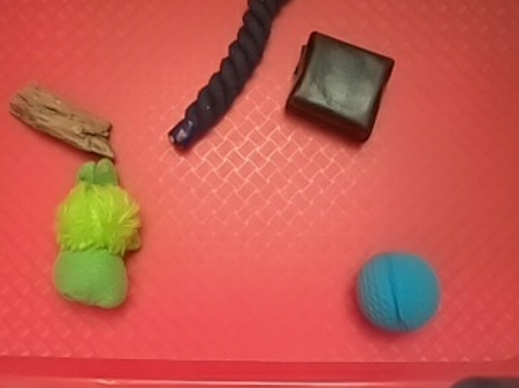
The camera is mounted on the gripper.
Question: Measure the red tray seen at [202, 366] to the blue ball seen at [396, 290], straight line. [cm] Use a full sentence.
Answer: The direct distance between the red tray seen at [202, 366] and the blue ball seen at [396, 290] works out to 10.3 centimeters.

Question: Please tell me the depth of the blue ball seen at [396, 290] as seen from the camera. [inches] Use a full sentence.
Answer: In this image, the depth of the blue ball seen at [396, 290] is roughly 10.0 inches.

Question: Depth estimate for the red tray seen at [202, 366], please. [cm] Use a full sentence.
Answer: The red tray seen at [202, 366] has a depth from the camera of 27.2 centimeters.

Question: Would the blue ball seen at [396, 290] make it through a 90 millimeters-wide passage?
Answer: yes

